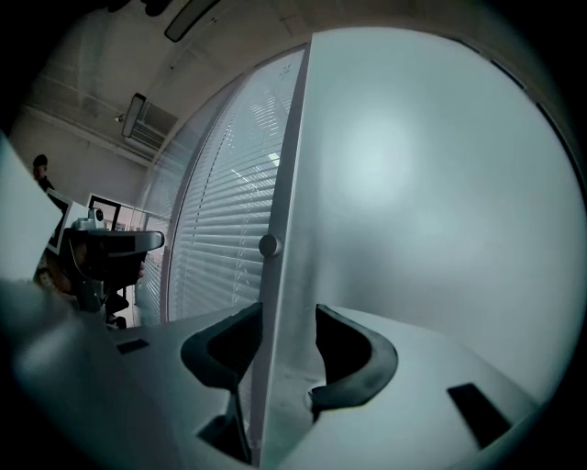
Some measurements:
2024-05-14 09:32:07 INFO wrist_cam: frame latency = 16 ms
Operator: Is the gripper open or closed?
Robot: It is open.
Operator: Which has the larger depth value, the small round knob at pixel x=268, y=245 or point x=314, y=137?
Robot: point x=314, y=137
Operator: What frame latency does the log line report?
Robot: The log line reports a frame latency of 16 ms.
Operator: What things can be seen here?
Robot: Gripper fingers, a pale panel, a round knob, window blinds, ceiling lights, dark equipment and what looks like a person are in view.
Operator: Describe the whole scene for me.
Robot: A wrist camera looks past two dark gripper fingers at a large, smooth pale panel with a small round knob near its left edge. To the left are windows with white blinds, some dark equipment and what looks like a person in the background. Light fixtures hang from the ceiling above.
Operator: Which is farther from the spot the photo was taken from, point x=187, y=311 or point x=298, y=112?
Robot: point x=187, y=311
Operator: Which has more distance from the camera: point x=207, y=208 or point x=280, y=163?
Robot: point x=207, y=208
